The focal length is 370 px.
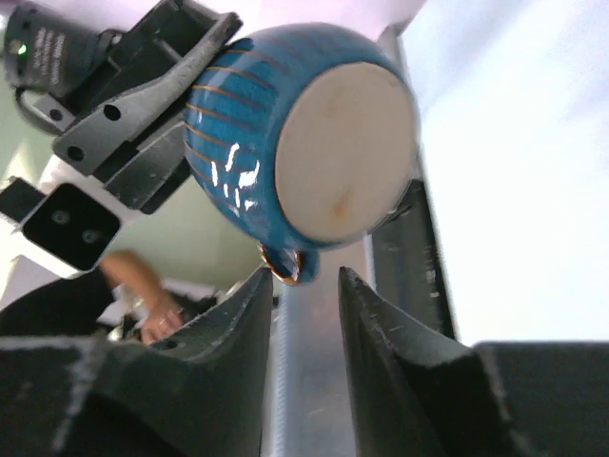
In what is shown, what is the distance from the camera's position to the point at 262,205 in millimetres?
125

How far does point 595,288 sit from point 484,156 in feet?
0.639

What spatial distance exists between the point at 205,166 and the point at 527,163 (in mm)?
364

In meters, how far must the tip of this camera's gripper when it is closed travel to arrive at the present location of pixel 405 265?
0.395

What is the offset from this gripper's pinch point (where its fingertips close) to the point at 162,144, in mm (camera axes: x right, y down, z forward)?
(-68, -57, 28)

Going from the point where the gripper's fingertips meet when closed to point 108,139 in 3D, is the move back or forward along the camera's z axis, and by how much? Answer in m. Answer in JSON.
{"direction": "forward", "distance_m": 0.028}

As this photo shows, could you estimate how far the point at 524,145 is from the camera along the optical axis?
0.385 m

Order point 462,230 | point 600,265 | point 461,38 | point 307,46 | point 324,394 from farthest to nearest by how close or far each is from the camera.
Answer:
point 324,394, point 461,38, point 462,230, point 600,265, point 307,46

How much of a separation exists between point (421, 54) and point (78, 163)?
1.907ft

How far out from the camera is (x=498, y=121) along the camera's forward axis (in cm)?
42.6

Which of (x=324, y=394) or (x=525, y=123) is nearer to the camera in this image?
(x=525, y=123)

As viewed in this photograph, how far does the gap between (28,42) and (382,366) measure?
25.2 cm

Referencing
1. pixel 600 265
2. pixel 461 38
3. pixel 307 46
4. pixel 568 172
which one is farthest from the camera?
pixel 461 38

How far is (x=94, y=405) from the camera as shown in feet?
0.108

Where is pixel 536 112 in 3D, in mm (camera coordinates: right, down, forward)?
(242, -119, 381)

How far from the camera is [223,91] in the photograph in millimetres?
129

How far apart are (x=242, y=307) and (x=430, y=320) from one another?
1.318 ft

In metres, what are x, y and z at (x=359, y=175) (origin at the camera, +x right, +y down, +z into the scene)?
(0.020, -0.019, 0.137)

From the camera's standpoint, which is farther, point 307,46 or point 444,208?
point 444,208

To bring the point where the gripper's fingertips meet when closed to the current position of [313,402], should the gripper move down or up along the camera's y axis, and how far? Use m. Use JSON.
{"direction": "down", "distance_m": 0.309}

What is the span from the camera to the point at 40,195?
0.204 metres

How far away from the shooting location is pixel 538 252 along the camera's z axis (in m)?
0.345

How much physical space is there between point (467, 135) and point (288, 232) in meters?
0.415

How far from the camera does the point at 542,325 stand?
0.325 m

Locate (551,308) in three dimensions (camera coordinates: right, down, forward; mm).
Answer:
(218, 73, 321)

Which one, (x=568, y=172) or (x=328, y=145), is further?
(x=568, y=172)

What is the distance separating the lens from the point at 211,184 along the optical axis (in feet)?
0.439
